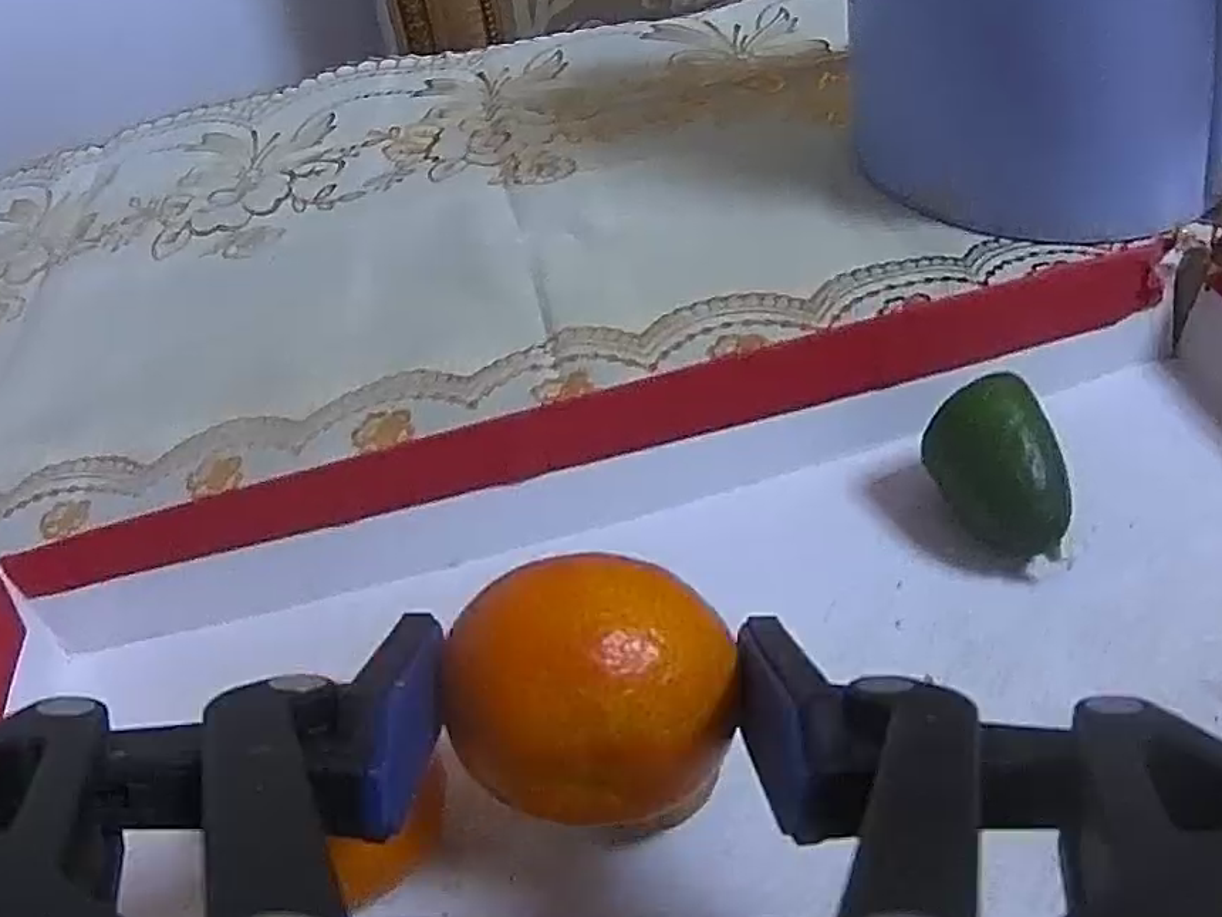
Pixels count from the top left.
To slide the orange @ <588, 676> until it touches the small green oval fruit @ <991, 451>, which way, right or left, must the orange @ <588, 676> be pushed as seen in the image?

right

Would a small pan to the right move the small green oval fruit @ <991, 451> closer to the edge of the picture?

no

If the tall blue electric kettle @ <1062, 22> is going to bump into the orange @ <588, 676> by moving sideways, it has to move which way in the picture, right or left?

left

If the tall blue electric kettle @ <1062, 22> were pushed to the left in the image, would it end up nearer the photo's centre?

yes

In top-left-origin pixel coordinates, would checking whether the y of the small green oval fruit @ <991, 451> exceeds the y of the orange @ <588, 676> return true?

no

